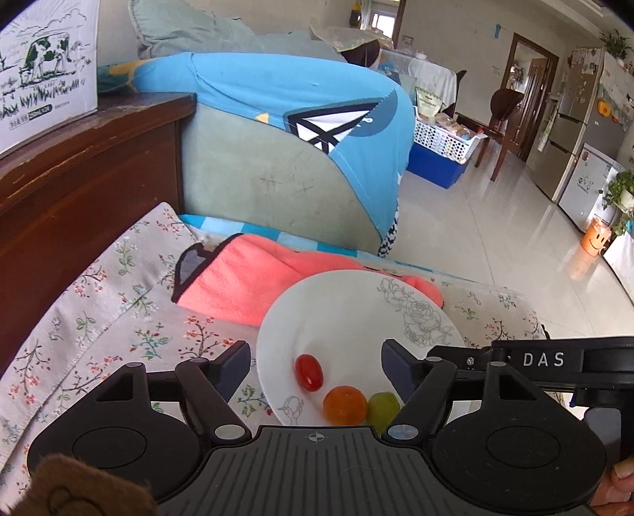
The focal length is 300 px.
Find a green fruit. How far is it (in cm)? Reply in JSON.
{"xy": [384, 407], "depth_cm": 20.0}
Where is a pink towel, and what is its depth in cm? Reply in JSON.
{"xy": [234, 282], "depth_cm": 27.9}
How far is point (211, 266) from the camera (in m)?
0.276
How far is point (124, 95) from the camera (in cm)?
31.4
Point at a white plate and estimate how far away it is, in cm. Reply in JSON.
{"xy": [337, 318], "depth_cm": 28.3}
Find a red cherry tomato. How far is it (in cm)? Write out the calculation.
Position in the image: (309, 375)
Edge pixels: (303, 354), (313, 391)
Span in pixels = √((313 − 303)² + (391 − 354)²) = 38 px
Real span ≈ 3.0 cm
Depth = focal length × real span / span in pixels = 300 × 3.0 / 38 = 23.7 cm
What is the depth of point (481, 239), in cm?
122.0
